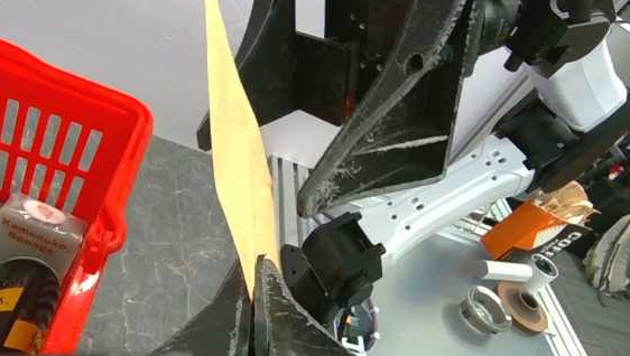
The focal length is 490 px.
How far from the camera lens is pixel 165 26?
0.681 m

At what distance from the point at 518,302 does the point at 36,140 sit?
30.43 inches

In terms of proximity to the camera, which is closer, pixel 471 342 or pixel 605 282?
pixel 471 342

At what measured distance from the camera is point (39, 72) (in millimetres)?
337

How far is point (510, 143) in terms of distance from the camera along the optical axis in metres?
0.558

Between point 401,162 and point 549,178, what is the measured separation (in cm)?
36.4

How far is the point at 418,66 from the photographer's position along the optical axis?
219mm

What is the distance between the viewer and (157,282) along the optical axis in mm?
539

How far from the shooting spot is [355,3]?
0.279 m

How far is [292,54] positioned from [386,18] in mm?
73

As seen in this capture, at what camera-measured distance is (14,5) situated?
63.8 cm

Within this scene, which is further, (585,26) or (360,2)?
(585,26)

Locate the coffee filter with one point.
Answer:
(237, 150)

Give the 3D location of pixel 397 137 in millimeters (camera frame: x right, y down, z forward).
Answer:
(38, -19, 239)

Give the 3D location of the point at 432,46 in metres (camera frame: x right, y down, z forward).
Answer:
(0.048, -0.055, 0.214)

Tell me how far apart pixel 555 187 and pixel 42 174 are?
53.7 cm

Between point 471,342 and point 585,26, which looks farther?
point 471,342

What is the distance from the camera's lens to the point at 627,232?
2.983 m
